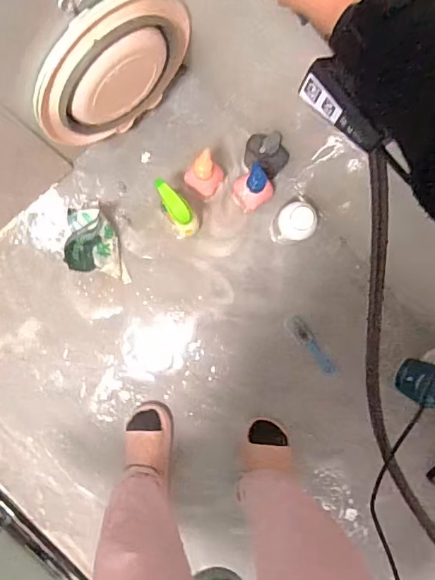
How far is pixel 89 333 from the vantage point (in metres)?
1.103

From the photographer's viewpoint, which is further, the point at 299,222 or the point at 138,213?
the point at 138,213

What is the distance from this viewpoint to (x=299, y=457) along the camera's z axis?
3.568 ft

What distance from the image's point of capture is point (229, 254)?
1.110m

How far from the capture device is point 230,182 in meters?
1.077

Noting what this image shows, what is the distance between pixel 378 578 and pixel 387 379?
16.21 inches

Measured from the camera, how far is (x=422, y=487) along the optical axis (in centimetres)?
111.6

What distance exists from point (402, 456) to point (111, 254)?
78.6 cm

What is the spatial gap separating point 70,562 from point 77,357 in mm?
467

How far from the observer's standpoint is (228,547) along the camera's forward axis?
1107 mm

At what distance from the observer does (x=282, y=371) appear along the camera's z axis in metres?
1.105

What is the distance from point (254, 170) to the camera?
3.161 feet

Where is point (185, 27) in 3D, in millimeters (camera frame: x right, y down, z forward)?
(-54, -437, 849)

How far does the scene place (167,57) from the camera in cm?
86.9

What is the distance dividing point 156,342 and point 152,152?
41.9cm

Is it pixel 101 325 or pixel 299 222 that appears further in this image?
pixel 101 325

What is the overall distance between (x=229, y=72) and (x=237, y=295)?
464 millimetres

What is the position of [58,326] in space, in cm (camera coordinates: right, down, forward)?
(-35.7, 8.3, 110.3)

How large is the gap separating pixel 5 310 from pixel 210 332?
18.25 inches

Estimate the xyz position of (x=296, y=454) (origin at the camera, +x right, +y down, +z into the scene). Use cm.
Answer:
(17.3, 36.1, 108.6)

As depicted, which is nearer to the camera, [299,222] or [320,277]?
[299,222]
